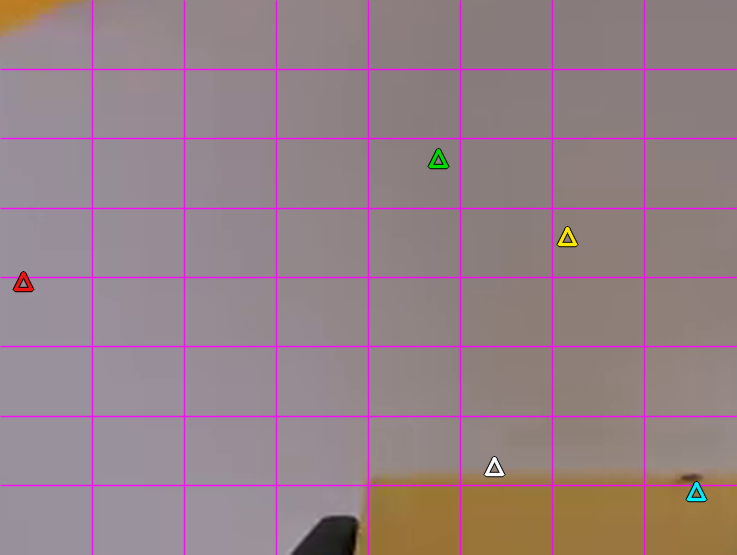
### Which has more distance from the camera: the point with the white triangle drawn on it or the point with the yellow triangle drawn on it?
The point with the white triangle drawn on it

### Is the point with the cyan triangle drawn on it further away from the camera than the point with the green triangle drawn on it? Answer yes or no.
No

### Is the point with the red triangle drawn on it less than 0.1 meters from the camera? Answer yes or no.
No

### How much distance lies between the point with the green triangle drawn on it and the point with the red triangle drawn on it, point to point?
0.057 meters

